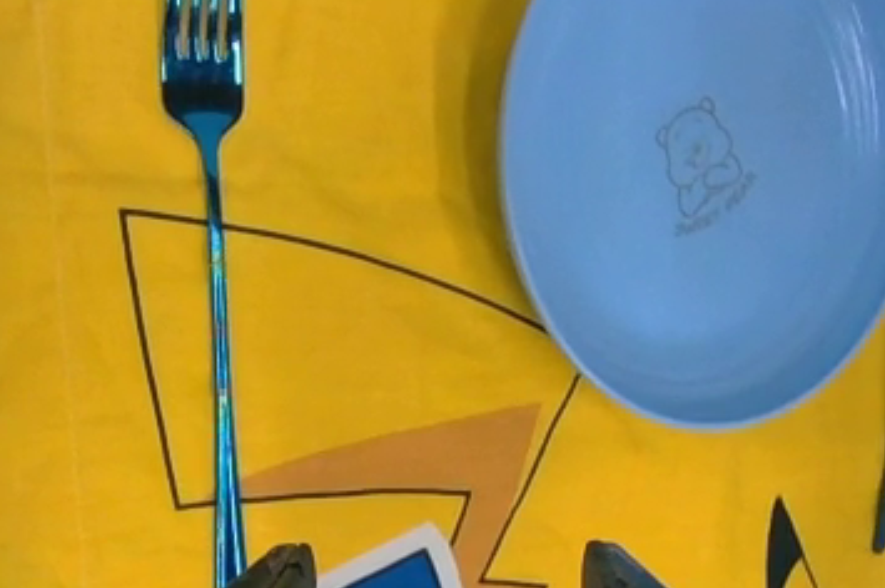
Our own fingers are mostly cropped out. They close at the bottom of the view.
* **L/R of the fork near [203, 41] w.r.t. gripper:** left
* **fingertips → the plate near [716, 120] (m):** 0.28
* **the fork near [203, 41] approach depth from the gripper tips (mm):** 187
